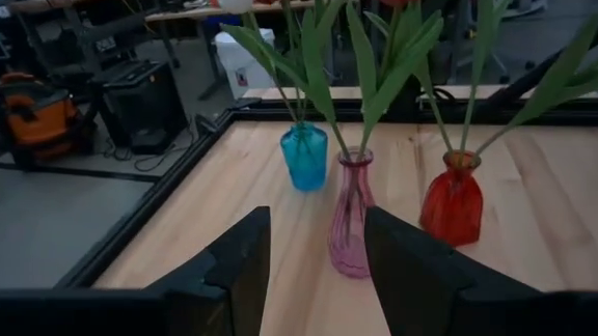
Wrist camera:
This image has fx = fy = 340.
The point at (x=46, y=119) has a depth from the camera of 89.8 in.
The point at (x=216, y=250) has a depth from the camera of 2.9 in.
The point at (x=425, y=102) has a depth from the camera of 26.7 in.
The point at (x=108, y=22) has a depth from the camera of 132.3 in.
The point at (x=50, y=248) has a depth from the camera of 67.1 in.
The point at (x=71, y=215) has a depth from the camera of 75.2 in.
